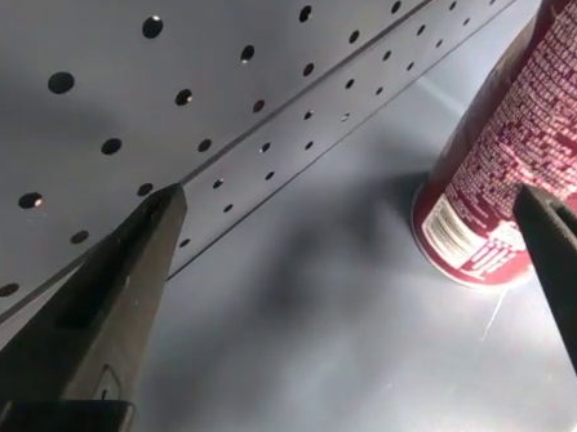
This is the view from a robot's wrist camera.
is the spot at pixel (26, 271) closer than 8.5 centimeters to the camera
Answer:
no
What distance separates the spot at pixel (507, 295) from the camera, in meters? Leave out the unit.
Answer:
0.182
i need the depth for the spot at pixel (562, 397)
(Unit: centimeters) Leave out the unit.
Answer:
16.4
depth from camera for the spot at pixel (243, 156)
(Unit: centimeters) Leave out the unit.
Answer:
17.3
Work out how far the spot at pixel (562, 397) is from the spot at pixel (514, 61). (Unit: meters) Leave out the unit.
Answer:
0.138
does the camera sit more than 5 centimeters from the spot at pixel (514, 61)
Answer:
yes
